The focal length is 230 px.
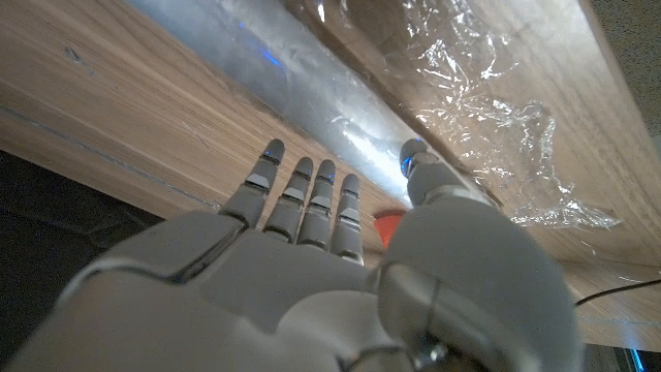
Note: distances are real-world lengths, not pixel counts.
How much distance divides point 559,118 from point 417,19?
0.112 meters

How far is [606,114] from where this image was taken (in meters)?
0.140

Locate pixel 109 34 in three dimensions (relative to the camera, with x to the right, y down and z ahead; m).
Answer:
(-0.174, -0.114, 0.178)

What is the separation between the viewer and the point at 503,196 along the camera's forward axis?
0.217 meters

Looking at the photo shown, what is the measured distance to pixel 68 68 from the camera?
0.221m

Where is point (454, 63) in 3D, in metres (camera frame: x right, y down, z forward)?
(0.071, -0.071, 0.136)

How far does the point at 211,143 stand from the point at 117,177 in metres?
0.317

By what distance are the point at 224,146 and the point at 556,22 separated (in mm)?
278

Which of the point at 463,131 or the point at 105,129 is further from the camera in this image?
the point at 105,129

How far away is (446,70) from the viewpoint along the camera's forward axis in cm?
14.0

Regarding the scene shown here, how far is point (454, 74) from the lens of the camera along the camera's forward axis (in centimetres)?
14.1

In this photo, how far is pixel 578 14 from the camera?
0.108m

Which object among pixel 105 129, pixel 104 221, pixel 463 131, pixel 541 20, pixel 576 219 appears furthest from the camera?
pixel 104 221

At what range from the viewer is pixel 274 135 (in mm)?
225

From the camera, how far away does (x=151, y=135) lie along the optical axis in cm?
28.2

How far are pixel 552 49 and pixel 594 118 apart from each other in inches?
2.37

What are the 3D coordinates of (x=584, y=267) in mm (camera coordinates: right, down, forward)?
(310, 84, 285)

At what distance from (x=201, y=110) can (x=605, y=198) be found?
14.34 inches

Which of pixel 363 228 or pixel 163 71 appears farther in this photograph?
pixel 363 228

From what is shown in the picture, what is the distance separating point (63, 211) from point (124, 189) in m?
0.174

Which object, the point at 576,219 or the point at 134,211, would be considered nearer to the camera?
the point at 576,219

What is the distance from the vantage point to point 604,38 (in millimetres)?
114

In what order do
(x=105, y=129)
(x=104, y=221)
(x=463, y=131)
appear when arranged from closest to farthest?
(x=463, y=131) → (x=105, y=129) → (x=104, y=221)
